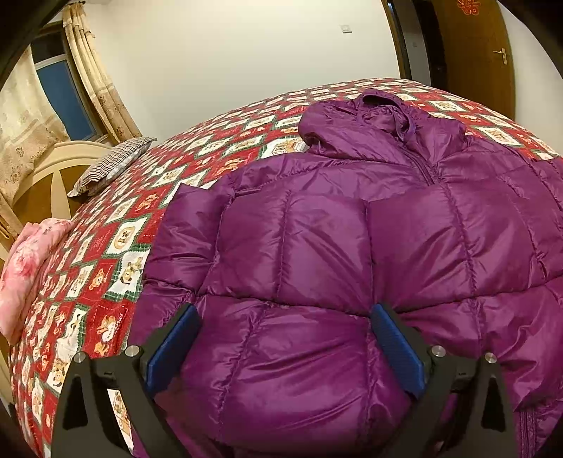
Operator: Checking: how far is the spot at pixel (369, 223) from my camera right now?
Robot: It's about 129 mm away.
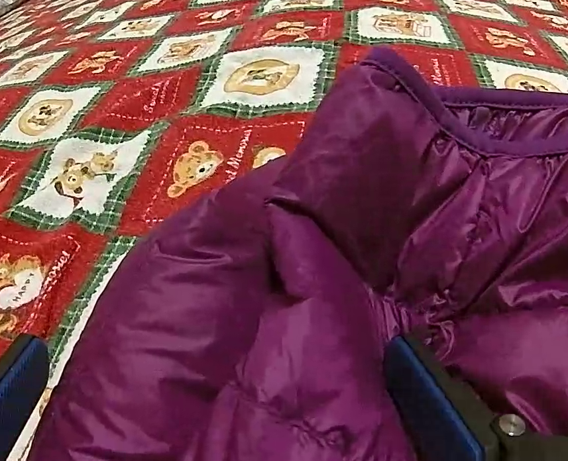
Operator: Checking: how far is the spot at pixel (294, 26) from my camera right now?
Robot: It's about 321 mm away.
